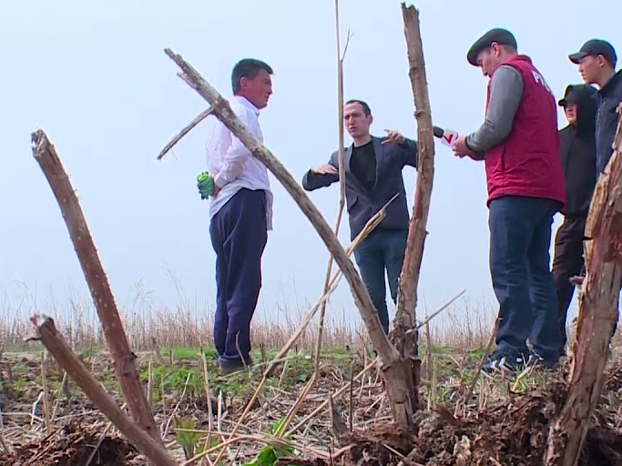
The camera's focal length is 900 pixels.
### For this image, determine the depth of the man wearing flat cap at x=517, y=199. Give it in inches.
Maybe 178.8 inches.

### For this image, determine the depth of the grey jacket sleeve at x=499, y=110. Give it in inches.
Maybe 175.4 inches.

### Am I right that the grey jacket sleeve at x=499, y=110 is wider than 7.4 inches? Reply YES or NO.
NO

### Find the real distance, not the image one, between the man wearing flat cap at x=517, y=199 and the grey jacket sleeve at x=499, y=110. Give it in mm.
Roughly 457 millimeters in a straight line.

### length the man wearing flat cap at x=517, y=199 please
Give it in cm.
around 166.9 centimeters

